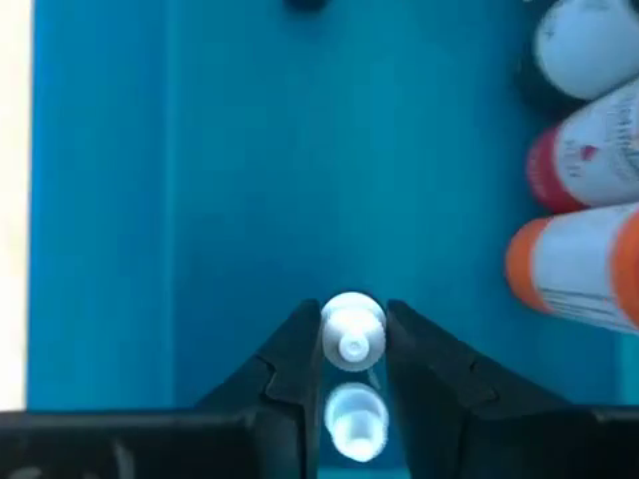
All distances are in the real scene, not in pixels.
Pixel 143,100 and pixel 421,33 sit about 106mm from each other.
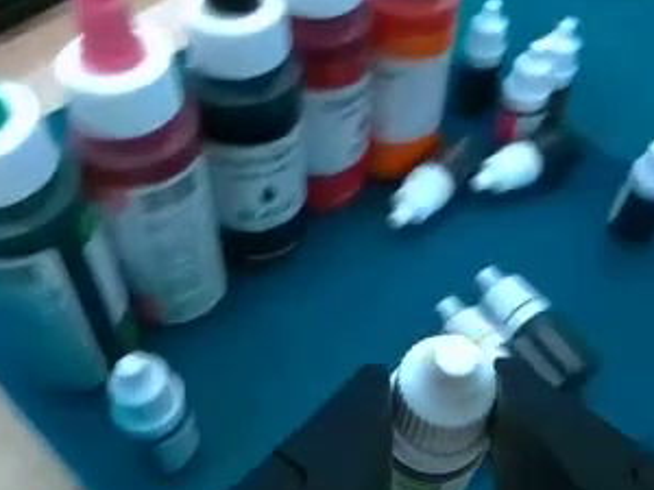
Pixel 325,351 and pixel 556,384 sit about 76mm from each other.
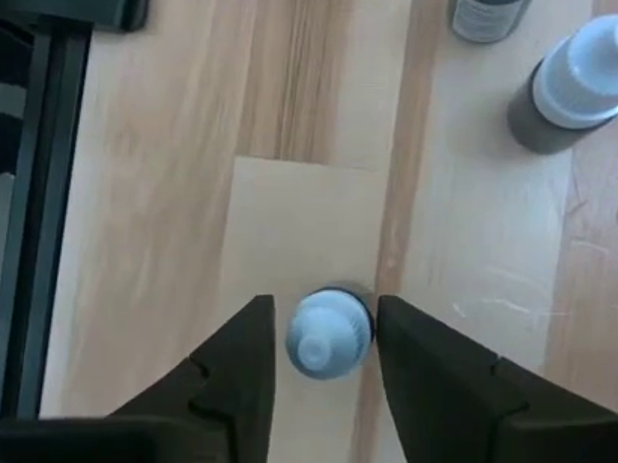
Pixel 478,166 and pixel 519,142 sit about 11mm from each other.
